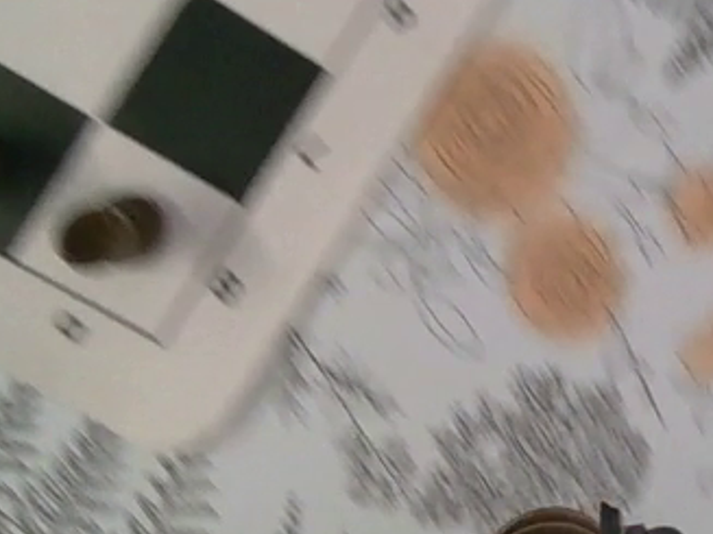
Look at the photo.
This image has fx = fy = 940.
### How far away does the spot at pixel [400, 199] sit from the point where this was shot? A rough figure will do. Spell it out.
Twenty-two centimetres.

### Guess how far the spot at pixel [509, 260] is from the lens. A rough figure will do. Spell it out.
Twenty-three centimetres.

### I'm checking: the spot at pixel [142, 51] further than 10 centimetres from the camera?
Yes.

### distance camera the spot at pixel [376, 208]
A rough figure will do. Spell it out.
Twenty-three centimetres.

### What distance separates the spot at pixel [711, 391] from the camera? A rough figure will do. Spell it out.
Twenty-three centimetres.

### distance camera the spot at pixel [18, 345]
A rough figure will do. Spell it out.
Twenty-three centimetres.

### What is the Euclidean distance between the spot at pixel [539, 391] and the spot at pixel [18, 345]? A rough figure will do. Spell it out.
Twelve centimetres.

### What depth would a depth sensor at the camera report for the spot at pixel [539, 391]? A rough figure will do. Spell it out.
Twenty-three centimetres.

